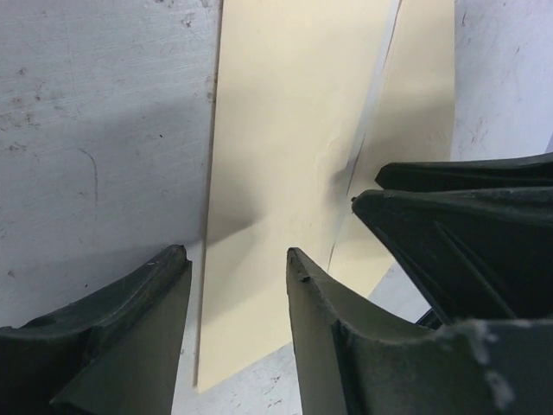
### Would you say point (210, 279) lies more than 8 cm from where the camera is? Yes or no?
Yes.

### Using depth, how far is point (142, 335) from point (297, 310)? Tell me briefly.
Around 4.7 cm.

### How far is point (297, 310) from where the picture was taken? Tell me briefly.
Looks like 11.3 cm.

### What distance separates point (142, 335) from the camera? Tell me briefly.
8.7 cm or so.

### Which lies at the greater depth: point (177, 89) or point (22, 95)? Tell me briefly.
Point (177, 89) is further.

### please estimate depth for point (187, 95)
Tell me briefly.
It's about 12.5 cm away.

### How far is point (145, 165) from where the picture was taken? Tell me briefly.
12.4 cm.

